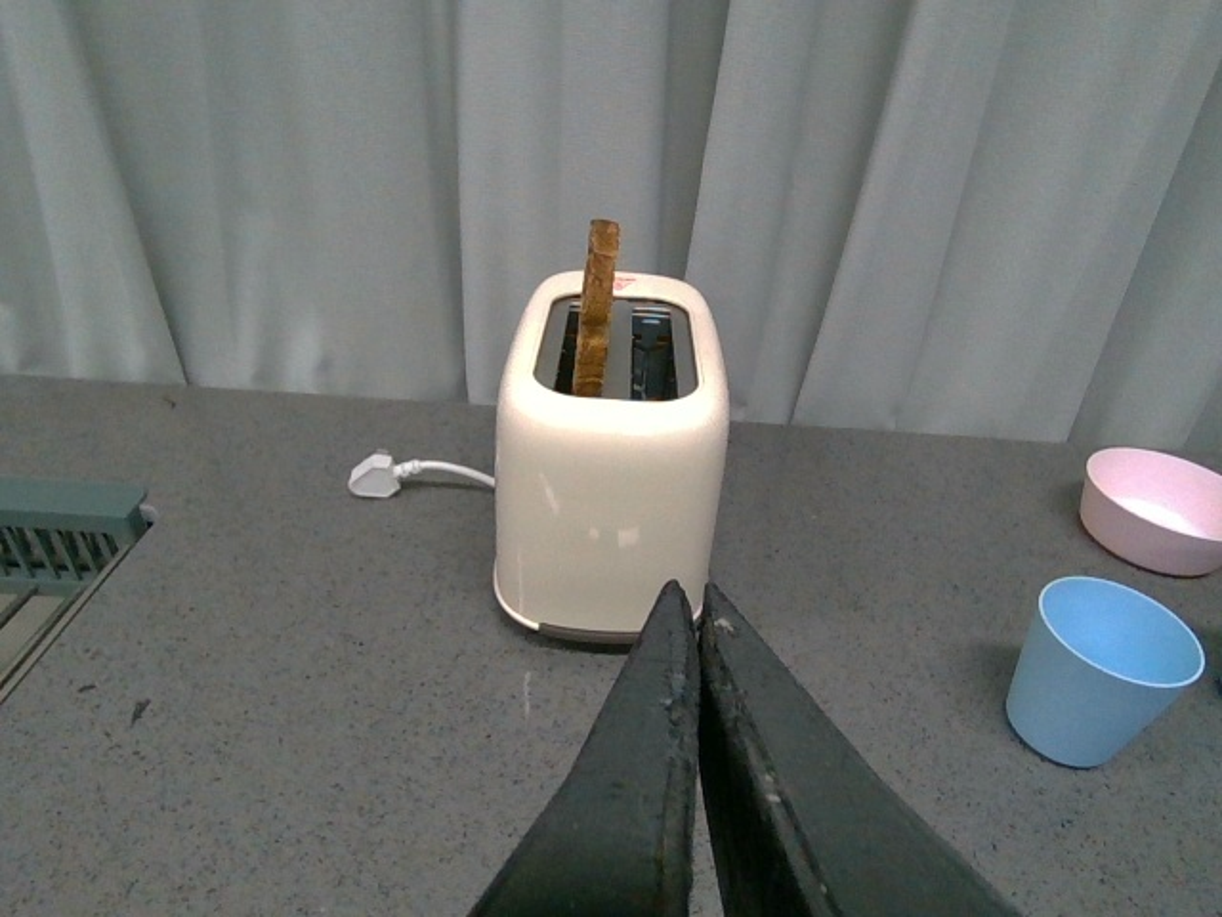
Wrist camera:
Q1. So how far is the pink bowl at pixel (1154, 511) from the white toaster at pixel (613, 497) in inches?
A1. About 19.3 inches.

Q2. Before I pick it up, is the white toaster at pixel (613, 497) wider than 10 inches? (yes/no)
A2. No.

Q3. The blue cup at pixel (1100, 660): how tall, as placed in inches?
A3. About 3.3 inches.

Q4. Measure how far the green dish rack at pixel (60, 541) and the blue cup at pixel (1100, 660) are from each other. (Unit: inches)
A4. About 27.8 inches.

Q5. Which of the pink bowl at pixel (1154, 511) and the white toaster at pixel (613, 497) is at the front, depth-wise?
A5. The white toaster.

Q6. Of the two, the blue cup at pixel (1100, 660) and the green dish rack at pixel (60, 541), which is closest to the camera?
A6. The blue cup.

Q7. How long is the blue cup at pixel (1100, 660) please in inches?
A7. About 4.0 inches.

